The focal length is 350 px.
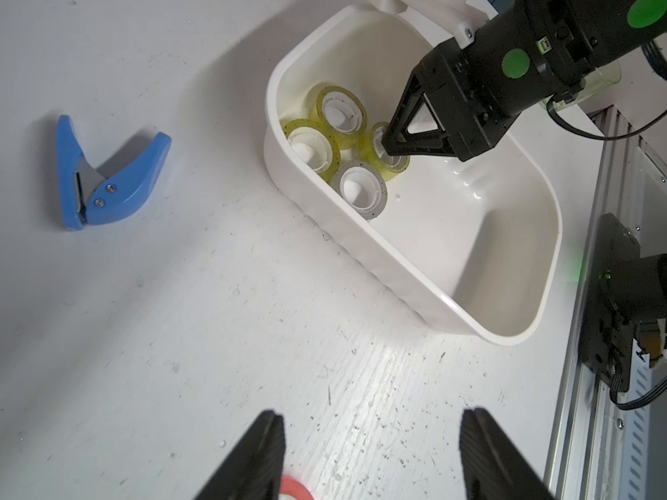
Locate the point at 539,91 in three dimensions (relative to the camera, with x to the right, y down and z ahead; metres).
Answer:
(0.118, -0.085, 0.183)

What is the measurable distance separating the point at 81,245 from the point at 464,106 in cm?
23.1

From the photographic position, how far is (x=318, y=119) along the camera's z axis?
0.898 feet

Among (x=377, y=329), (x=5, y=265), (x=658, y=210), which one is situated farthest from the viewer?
(x=658, y=210)

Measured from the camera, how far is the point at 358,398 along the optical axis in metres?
0.254

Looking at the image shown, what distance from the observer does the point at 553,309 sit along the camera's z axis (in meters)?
0.353

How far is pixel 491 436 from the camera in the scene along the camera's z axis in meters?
0.080

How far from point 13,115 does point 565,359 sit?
18.53 inches

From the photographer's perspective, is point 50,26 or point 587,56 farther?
point 50,26

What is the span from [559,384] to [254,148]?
347 millimetres

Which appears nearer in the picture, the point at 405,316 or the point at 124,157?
the point at 124,157

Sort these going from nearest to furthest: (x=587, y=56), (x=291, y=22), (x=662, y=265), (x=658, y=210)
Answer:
(x=587, y=56)
(x=291, y=22)
(x=662, y=265)
(x=658, y=210)

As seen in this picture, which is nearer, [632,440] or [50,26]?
[50,26]

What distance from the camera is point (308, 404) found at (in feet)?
0.790

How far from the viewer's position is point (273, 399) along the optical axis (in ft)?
0.768

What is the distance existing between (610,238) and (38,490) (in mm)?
550

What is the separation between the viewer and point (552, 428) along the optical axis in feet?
1.034

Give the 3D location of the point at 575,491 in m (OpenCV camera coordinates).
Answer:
(0.218, 0.203, 0.307)

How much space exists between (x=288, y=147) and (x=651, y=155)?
0.657 meters

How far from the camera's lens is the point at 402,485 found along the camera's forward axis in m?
0.252

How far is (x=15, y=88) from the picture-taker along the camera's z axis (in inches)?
8.70

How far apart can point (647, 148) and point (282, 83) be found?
64.7 centimetres

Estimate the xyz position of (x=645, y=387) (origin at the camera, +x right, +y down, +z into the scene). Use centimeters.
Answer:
(35.8, 14.7, 37.3)
